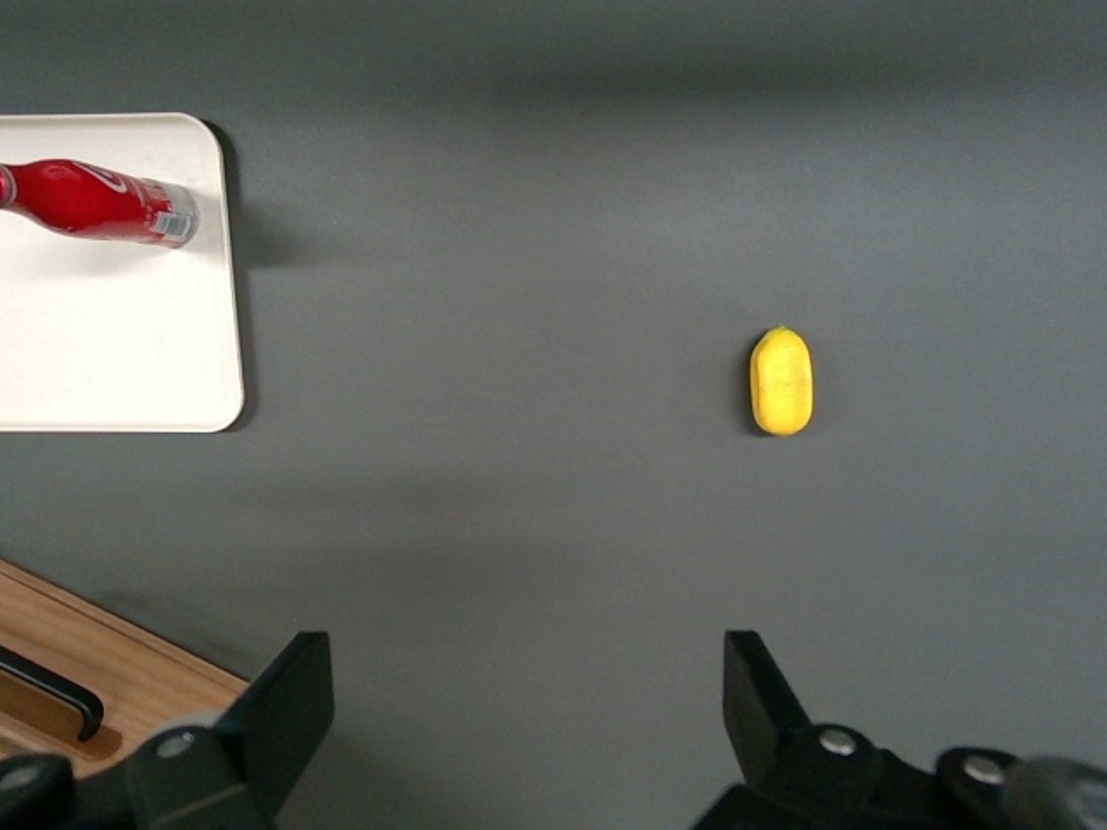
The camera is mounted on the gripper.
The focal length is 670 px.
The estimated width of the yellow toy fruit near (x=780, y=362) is 46 millimetres.
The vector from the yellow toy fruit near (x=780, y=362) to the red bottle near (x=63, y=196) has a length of 515 millimetres.
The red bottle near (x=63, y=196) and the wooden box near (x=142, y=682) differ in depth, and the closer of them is the red bottle.
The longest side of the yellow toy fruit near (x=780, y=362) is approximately 85 millimetres.
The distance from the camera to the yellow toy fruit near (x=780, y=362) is 517 millimetres.
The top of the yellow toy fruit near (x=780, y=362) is 52 millimetres above the table.
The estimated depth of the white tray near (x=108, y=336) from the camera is 581 millimetres.
